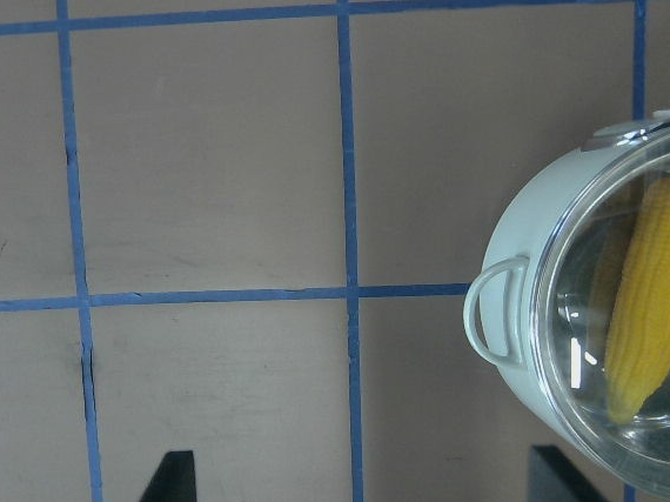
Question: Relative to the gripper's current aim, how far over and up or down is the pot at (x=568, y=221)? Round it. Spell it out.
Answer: fourteen centimetres to the right, then seven centimetres up

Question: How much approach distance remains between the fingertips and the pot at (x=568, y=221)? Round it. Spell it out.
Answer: seventeen centimetres

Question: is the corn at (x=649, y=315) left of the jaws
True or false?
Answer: false

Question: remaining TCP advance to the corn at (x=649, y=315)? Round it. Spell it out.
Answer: twenty-two centimetres

